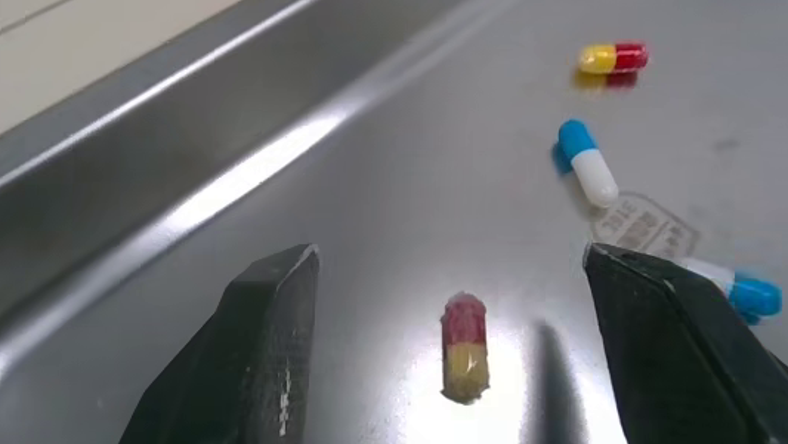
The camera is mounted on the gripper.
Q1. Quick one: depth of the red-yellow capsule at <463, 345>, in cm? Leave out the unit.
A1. 11.3

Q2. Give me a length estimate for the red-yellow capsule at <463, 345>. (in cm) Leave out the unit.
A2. 2.2

